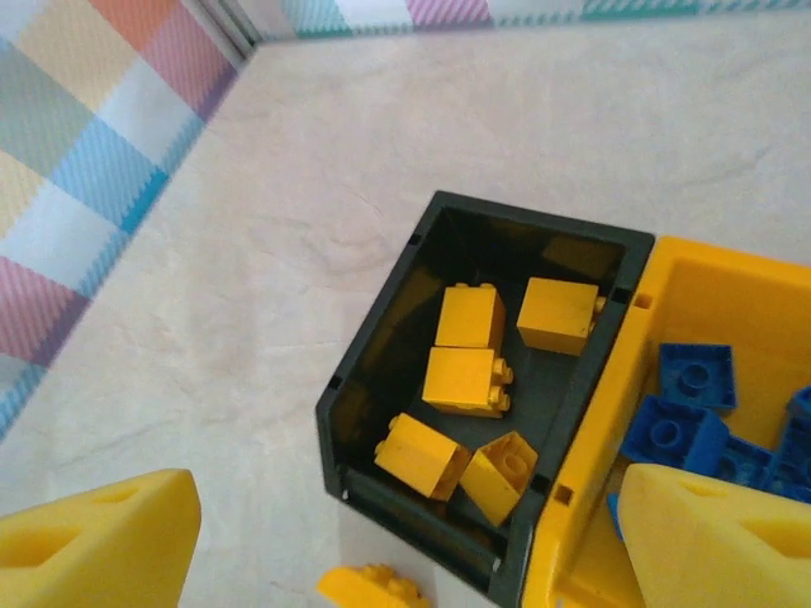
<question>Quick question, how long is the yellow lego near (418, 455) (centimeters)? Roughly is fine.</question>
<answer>about 5 cm</answer>
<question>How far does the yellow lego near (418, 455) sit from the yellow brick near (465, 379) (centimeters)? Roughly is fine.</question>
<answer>about 5 cm</answer>
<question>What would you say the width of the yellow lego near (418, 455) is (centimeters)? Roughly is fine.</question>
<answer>about 3 cm</answer>
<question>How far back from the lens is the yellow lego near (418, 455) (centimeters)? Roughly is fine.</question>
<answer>about 27 cm</answer>
